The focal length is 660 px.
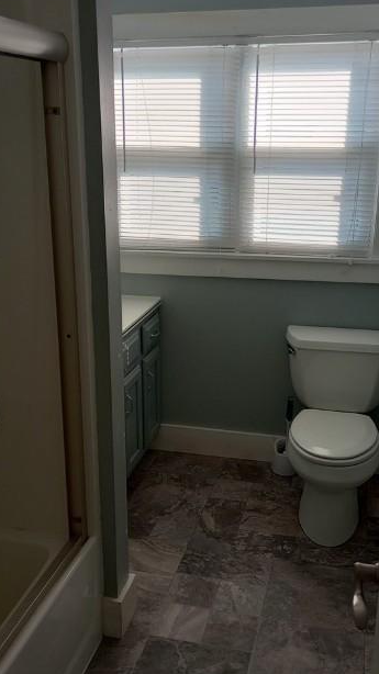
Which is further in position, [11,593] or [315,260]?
[315,260]

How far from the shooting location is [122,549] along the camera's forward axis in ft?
7.08

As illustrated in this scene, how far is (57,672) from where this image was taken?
5.98 ft

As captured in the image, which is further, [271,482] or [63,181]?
[271,482]

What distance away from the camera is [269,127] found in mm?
2987

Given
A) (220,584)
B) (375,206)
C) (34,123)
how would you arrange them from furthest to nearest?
(375,206) → (220,584) → (34,123)

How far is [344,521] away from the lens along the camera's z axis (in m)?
2.69

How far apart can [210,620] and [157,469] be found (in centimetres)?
111

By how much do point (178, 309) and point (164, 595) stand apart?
4.68ft

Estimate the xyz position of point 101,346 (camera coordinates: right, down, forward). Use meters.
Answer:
(-0.26, 0.03, 1.93)

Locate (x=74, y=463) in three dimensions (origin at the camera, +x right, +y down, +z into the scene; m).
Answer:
(-0.35, 0.38, 1.98)

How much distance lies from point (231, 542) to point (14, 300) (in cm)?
143

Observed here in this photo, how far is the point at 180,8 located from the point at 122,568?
7.71 ft

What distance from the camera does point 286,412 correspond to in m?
3.30

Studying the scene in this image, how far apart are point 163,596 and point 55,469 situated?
74 cm

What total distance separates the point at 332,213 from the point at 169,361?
1.08m

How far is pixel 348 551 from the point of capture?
264 centimetres

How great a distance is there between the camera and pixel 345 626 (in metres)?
2.22

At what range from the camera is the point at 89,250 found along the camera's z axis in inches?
72.6

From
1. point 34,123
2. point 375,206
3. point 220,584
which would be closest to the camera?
point 34,123

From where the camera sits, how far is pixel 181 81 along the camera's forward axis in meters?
3.03

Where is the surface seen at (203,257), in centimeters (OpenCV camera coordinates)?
(7, -38, 319)

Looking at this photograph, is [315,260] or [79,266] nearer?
[79,266]
